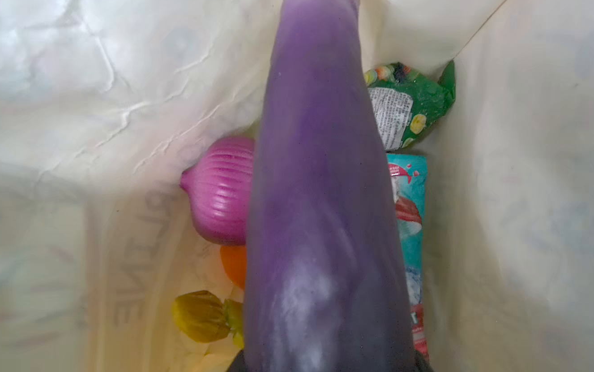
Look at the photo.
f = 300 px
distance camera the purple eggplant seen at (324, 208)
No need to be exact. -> 76 mm
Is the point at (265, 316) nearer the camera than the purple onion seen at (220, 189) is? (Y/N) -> Y
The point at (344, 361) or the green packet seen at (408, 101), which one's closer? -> The point at (344, 361)
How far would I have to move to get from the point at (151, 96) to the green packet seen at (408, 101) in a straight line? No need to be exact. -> 159 mm
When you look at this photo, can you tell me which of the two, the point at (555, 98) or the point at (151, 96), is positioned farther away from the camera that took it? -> The point at (151, 96)
